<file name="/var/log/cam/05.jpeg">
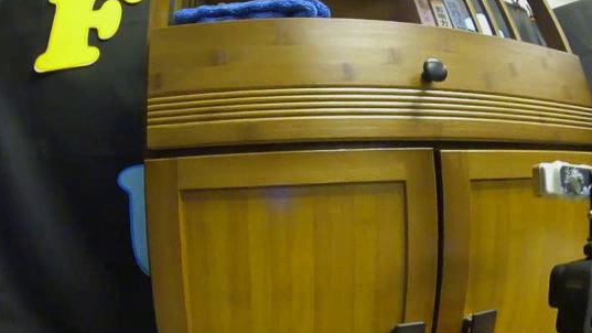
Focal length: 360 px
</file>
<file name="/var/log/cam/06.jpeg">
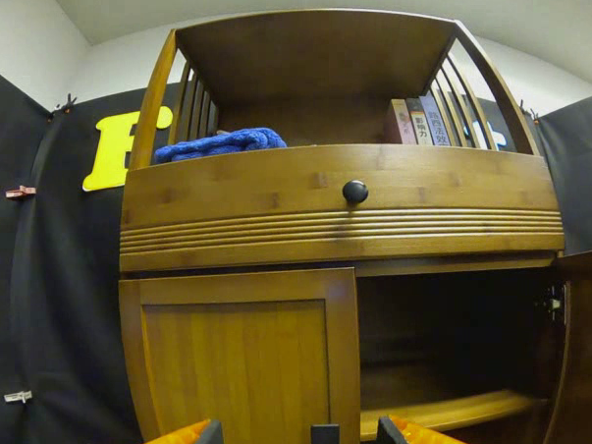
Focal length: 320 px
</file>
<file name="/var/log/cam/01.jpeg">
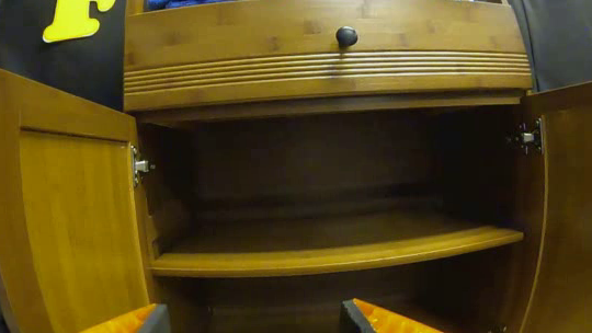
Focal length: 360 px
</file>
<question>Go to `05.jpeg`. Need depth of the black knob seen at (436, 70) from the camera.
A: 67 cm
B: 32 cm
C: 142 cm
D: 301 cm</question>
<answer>B</answer>
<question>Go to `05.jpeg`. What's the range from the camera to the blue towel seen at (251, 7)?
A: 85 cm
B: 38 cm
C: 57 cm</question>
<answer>B</answer>
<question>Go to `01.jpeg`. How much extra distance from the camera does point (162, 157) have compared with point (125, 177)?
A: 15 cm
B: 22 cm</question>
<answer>A</answer>
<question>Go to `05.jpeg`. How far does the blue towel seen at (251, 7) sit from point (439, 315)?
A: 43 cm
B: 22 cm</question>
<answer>A</answer>
